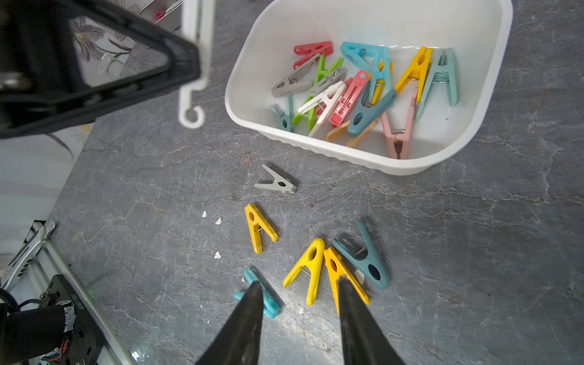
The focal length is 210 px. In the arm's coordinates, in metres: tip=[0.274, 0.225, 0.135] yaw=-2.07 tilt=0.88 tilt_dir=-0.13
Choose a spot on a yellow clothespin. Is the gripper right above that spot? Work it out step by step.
Yellow clothespin: pixel (311, 260)
Spot straight below the gripper: (345, 274)
Gap right in the picture ≈ -0.034 m
Gap up in the picture ≈ 0.011 m
Picture right, in the arm's axes = (cos(yaw), sin(yaw)) = (cos(-2.07), sin(-2.07)) = (-0.479, -0.878)
Picture up, in the arm's axes = (-sin(yaw), cos(yaw)) = (0.878, -0.479)
Move = gap right × picture right + gap up × picture up = -0.034 × (-0.479, -0.878) + 0.011 × (0.878, -0.479) = (0.026, 0.025) m
New position = tip + move = (0.274, 0.225) + (0.026, 0.025) = (0.300, 0.250) m
Distance to move = √(0.026² + 0.025²) = 0.036 m
Lined up (within 0.02 m)? 0.036 ≥ 0.02, so no
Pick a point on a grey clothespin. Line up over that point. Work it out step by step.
Grey clothespin: pixel (280, 184)
Spot straight below the gripper: (345, 274)
Gap right in the picture ≈ -0.071 m
Gap up in the picture ≈ 0.091 m
Picture right, in the arm's axes = (cos(yaw), sin(yaw)) = (cos(-2.07), sin(-2.07)) = (-0.479, -0.878)
Picture up, in the arm's axes = (-sin(yaw), cos(yaw)) = (0.878, -0.479)
Move = gap right × picture right + gap up × picture up = -0.071 × (-0.479, -0.878) + 0.091 × (0.878, -0.479) = (0.114, 0.019) m
New position = tip + move = (0.274, 0.225) + (0.114, 0.019) = (0.388, 0.244) m
Distance to move = √(0.114² + 0.019²) = 0.116 m
Lined up before moving (within 0.02 m)? 0.116 ≥ 0.02, so no
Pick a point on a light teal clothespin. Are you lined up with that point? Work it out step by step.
Light teal clothespin: pixel (443, 70)
Spot straight below the gripper: (345, 274)
Gap right in the picture ≈ 0.109 m
Gap up in the picture ≈ 0.174 m
Picture right, in the arm's axes = (cos(yaw), sin(yaw)) = (cos(-2.07), sin(-2.07)) = (-0.479, -0.878)
Picture up, in the arm's axes = (-sin(yaw), cos(yaw)) = (0.878, -0.479)
Move = gap right × picture right + gap up × picture up = 0.109 × (-0.479, -0.878) + 0.174 × (0.878, -0.479) = (0.101, -0.179) m
New position = tip + move = (0.274, 0.225) + (0.101, -0.179) = (0.375, 0.046) m
Distance to move = √(0.101² + (-0.179)²) = 0.206 m
Lined up (within 0.02 m)? 0.206 ≥ 0.02, so no
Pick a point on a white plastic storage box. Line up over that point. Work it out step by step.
White plastic storage box: pixel (465, 26)
Spot straight below the gripper: (345, 274)
Gap right in the picture ≈ 0.128 m
Gap up in the picture ≈ 0.198 m
Picture right, in the arm's axes = (cos(yaw), sin(yaw)) = (cos(-2.07), sin(-2.07)) = (-0.479, -0.878)
Picture up, in the arm's axes = (-sin(yaw), cos(yaw)) = (0.878, -0.479)
Move = gap right × picture right + gap up × picture up = 0.128 × (-0.479, -0.878) + 0.198 × (0.878, -0.479) = (0.113, -0.207) m
New position = tip + move = (0.274, 0.225) + (0.113, -0.207) = (0.387, 0.018) m
Distance to move = √(0.113² + (-0.207)²) = 0.236 m
Lined up before moving (within 0.02 m)? 0.236 ≥ 0.02, so no
